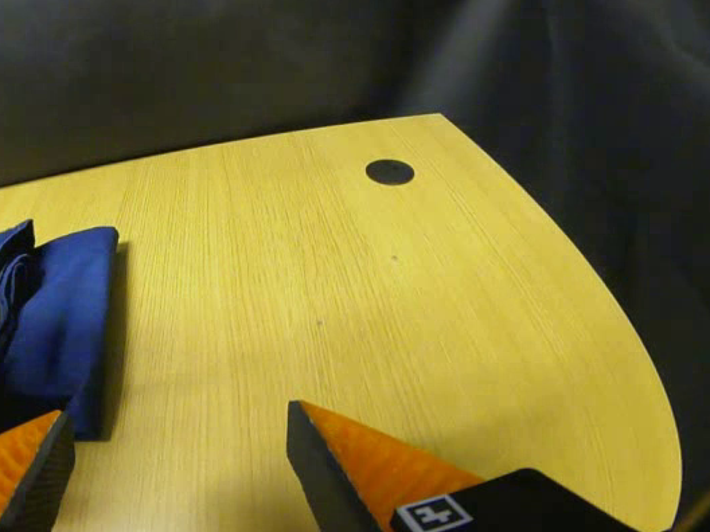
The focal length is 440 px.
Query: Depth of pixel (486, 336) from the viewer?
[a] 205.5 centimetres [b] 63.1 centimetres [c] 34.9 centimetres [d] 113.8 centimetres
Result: c
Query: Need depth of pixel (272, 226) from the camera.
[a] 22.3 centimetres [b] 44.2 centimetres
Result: b
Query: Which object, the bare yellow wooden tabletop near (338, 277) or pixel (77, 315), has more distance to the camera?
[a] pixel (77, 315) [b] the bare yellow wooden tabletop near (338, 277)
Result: b
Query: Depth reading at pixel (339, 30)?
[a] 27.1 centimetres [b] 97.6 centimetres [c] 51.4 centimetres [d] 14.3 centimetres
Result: c
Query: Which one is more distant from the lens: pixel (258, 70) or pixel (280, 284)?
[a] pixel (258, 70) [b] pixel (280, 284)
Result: a
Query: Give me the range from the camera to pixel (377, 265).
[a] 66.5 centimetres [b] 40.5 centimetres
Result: b
